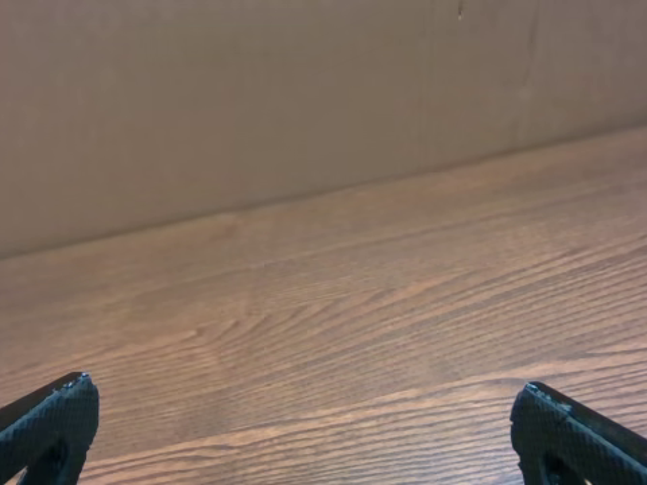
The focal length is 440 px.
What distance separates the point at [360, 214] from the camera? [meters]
0.550
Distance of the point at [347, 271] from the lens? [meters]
0.446
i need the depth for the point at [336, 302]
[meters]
0.404
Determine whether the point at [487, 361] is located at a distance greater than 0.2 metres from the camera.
yes
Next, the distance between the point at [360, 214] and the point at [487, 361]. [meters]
0.272
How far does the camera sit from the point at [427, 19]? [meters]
0.519
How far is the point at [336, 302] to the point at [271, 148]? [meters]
0.266
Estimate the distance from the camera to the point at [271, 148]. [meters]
0.583
